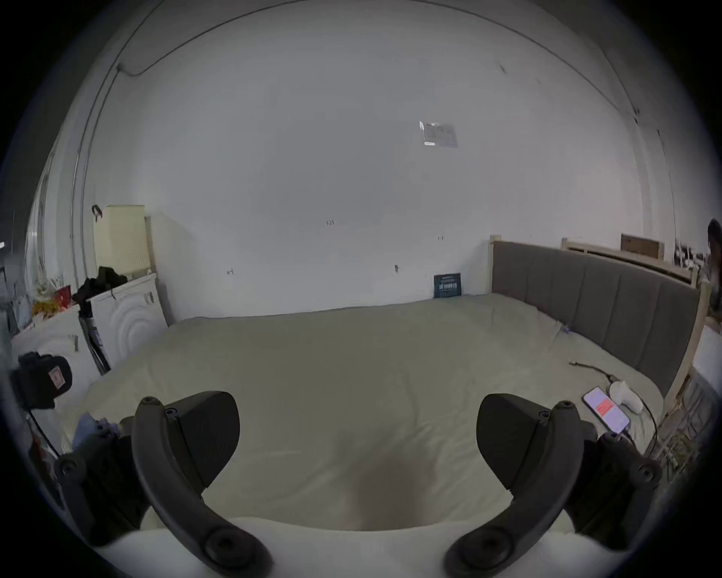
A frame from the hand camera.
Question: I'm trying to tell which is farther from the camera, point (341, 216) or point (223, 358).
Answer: point (341, 216)

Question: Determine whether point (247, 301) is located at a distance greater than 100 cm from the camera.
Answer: yep

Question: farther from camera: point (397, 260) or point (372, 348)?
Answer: point (397, 260)

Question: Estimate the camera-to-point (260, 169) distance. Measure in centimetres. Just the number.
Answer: 99.9

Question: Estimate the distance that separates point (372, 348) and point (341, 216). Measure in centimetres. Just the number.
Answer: 71.9

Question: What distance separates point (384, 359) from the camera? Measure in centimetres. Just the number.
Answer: 63.8

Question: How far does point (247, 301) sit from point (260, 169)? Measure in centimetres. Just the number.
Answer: 78.0

